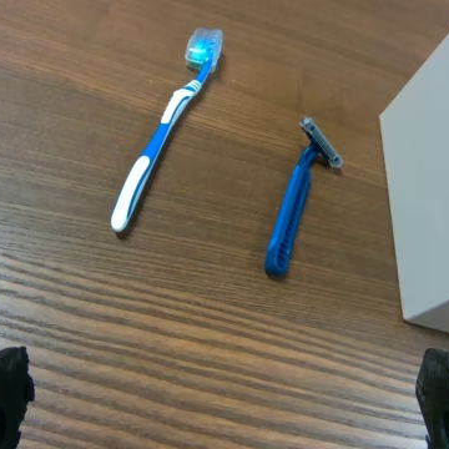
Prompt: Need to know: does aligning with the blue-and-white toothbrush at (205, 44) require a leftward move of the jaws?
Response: Yes.

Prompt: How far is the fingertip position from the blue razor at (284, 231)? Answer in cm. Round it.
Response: ~15cm.

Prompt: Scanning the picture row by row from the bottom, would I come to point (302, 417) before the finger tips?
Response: Yes.

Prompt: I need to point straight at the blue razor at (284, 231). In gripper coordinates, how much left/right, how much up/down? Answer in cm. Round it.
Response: 3cm to the right and 3cm down.

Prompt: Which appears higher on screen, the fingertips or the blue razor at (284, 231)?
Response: The blue razor at (284, 231).

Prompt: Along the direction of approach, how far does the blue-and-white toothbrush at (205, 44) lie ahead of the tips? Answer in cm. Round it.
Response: ~26cm.

